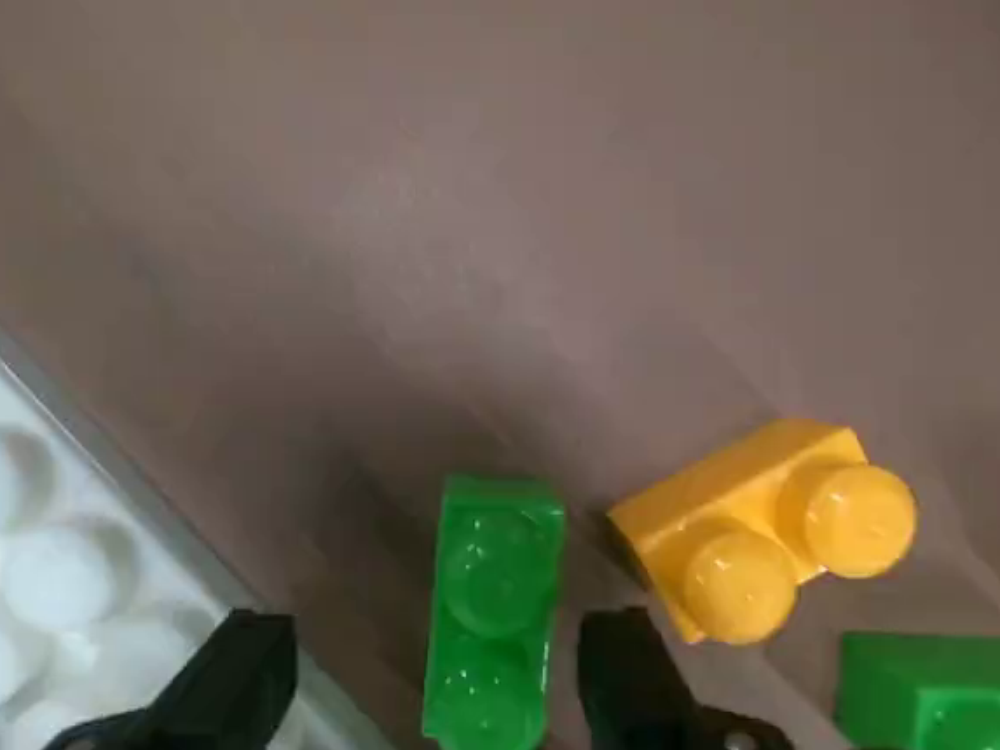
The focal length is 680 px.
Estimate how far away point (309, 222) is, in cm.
19.5
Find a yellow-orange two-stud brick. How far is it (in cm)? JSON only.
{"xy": [768, 545], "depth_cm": 15.2}
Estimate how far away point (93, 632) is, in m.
0.166
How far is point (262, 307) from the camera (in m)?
0.196
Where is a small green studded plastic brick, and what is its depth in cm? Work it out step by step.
Location: (489, 635)
Edge pixels: (431, 618), (551, 630)
Span in the image = √((551 − 431)² + (630 − 618)²) = 121 px
Real span ≈ 2.9 cm
Distance = focal length × real span ÷ span in the image = 680 × 2.9 ÷ 121 = 16.3 cm
